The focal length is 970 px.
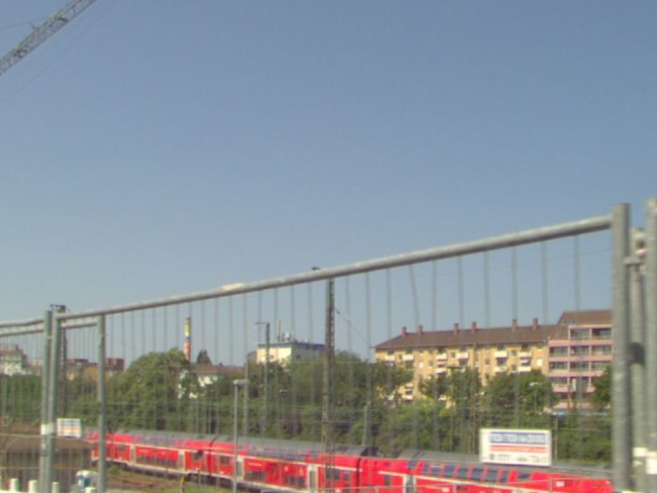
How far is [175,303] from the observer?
4.01 meters

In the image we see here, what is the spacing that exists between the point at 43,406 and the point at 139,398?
2.93 ft

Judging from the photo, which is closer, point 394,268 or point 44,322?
point 394,268

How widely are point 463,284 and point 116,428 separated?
2.31 m

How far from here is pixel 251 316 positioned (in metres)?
3.67

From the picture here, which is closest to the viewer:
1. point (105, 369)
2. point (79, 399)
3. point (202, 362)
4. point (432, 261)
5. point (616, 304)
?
point (616, 304)

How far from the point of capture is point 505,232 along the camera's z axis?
251cm

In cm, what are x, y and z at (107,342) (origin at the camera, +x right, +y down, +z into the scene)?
(-116, 48, 510)

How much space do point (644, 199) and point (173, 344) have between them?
2473 millimetres

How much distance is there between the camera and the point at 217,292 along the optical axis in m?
3.74

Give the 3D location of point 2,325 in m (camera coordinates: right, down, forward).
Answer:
(-1.80, 0.42, 5.38)

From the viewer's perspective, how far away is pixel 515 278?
2549 millimetres

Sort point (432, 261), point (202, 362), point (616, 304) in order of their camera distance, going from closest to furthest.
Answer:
point (616, 304)
point (432, 261)
point (202, 362)

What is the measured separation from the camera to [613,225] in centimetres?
240

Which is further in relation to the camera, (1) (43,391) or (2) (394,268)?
(1) (43,391)

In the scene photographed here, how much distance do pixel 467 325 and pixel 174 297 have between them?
162cm

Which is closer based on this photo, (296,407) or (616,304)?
(616,304)

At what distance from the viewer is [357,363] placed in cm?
311

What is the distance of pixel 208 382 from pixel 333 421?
56216 mm

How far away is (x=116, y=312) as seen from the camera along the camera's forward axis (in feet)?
14.6

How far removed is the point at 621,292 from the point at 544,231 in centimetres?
32

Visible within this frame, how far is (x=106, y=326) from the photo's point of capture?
5126mm

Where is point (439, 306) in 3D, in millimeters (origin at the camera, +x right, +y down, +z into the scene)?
(328, 169, 2856)
